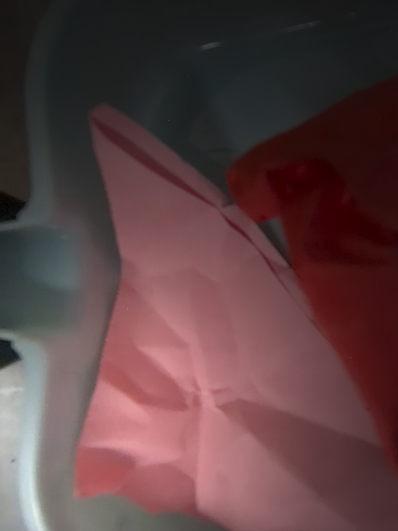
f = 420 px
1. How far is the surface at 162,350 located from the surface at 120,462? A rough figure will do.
Approx. 2 centimetres
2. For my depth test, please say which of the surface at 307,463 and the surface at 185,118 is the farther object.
The surface at 185,118
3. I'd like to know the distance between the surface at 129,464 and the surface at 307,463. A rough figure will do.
Approx. 3 centimetres
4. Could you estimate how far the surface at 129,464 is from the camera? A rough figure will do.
Approx. 8 centimetres
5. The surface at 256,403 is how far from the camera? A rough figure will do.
Approx. 8 centimetres
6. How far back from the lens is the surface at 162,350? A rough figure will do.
Approx. 9 centimetres
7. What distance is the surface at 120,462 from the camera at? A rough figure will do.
Approx. 8 centimetres
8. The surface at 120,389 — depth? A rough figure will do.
Approx. 8 centimetres
